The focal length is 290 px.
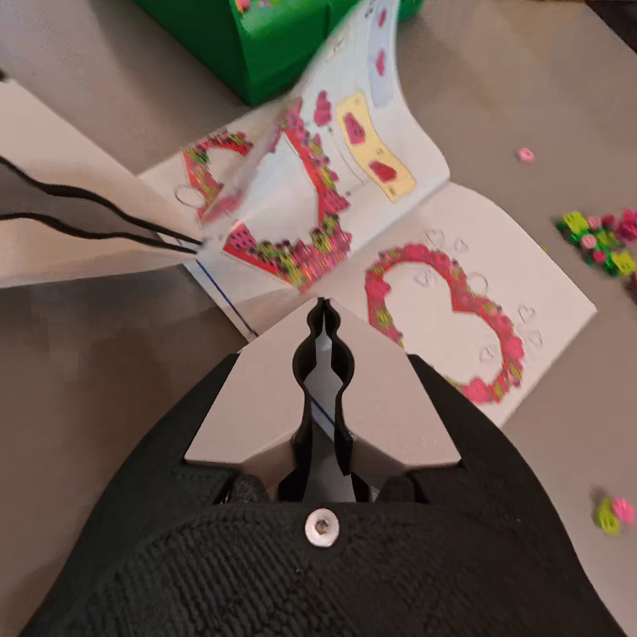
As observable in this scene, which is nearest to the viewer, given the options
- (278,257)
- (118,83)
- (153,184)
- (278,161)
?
(278,161)

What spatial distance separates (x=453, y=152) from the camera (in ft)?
0.684

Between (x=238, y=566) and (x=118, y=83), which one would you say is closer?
(x=238, y=566)

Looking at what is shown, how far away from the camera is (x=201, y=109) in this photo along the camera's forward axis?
210 millimetres

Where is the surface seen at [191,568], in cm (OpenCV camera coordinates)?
(-2.0, 3.9, 4.5)

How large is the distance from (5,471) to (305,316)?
155mm

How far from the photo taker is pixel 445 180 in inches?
7.80

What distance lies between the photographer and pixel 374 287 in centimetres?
16.8

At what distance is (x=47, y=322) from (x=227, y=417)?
0.482 feet

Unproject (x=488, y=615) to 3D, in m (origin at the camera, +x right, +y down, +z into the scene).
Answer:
(0.024, 0.042, 0.039)

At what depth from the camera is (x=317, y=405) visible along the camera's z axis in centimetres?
14.6

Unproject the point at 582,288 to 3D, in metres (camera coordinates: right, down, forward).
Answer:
(0.166, -0.019, 0.178)

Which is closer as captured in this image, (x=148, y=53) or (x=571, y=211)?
(x=571, y=211)

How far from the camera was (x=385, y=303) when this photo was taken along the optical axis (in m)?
0.164

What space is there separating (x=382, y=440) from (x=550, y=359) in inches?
5.92

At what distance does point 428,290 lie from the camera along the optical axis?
167 mm

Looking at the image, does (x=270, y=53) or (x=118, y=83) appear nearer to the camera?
(x=270, y=53)

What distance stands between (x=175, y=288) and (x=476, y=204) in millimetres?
195

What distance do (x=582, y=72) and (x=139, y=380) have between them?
404mm

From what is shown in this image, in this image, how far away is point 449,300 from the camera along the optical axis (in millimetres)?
166

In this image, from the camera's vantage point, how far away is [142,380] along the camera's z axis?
0.150 m

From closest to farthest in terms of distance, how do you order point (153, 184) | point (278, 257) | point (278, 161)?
point (278, 161)
point (278, 257)
point (153, 184)

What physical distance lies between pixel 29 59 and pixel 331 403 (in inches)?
12.50
